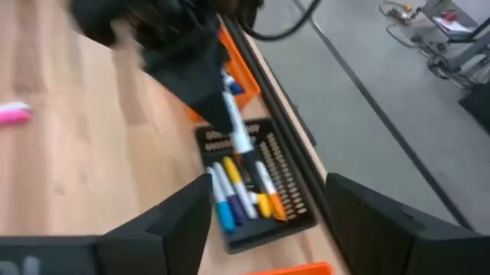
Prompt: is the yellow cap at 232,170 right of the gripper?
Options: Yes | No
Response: No

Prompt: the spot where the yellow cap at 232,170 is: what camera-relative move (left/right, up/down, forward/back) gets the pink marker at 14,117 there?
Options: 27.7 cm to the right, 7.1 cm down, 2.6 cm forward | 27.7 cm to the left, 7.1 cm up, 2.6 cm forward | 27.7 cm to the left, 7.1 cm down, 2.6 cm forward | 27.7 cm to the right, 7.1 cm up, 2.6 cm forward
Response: 27.7 cm to the right, 7.1 cm down, 2.6 cm forward

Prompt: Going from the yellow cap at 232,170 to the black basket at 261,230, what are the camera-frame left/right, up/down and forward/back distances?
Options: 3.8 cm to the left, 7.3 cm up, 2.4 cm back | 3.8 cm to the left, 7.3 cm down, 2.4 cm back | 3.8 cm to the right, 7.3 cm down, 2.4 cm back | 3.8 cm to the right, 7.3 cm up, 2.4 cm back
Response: 3.8 cm to the right, 7.3 cm down, 2.4 cm back

